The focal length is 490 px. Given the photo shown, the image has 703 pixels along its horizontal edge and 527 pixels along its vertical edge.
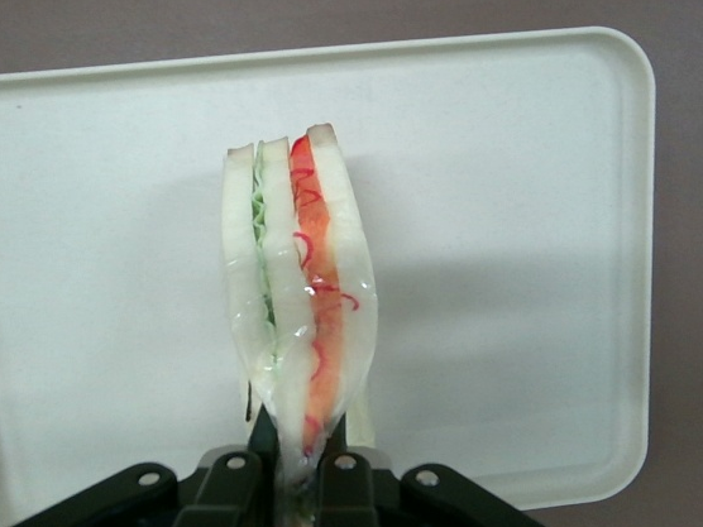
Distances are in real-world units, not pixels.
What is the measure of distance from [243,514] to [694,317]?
0.296m

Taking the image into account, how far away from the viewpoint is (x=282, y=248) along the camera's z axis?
0.149m

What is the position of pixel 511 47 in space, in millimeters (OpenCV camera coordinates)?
(83, -113, 257)

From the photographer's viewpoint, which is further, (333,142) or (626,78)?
(626,78)

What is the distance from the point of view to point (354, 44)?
25.2 cm

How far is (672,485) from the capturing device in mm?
305

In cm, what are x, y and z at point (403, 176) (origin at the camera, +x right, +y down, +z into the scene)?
(2.8, -4.7, 26.3)

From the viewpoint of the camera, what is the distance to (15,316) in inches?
10.22

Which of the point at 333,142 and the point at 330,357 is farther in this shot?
the point at 333,142

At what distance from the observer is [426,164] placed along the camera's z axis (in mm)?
263

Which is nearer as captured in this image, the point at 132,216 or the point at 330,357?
the point at 330,357

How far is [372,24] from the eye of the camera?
25.1 centimetres

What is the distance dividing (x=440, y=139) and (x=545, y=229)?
0.077 metres

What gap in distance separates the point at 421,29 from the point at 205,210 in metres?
0.146

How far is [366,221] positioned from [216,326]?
100mm

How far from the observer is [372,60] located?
0.253 m

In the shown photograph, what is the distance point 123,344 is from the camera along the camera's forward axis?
26.6 centimetres

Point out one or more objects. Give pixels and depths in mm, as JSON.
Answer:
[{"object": "tray", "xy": [87, 273], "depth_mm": 259}, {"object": "sandwich", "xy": [300, 300], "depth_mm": 142}]
